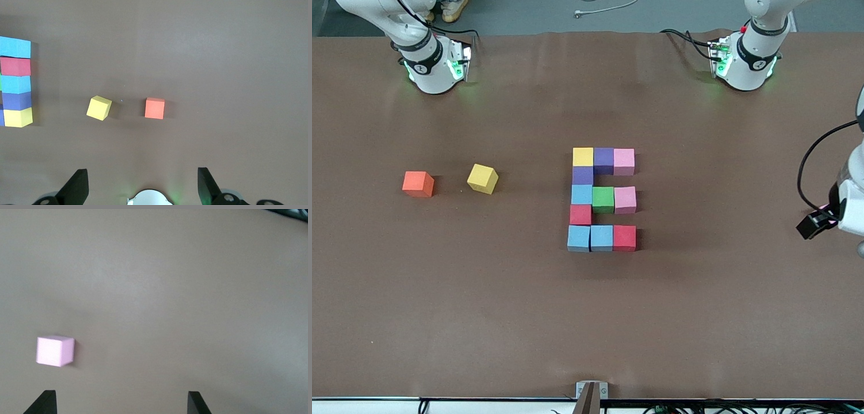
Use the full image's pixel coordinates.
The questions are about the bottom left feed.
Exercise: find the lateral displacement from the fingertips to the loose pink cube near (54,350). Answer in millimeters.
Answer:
178 left
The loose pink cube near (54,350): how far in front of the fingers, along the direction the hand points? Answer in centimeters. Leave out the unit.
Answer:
34.5
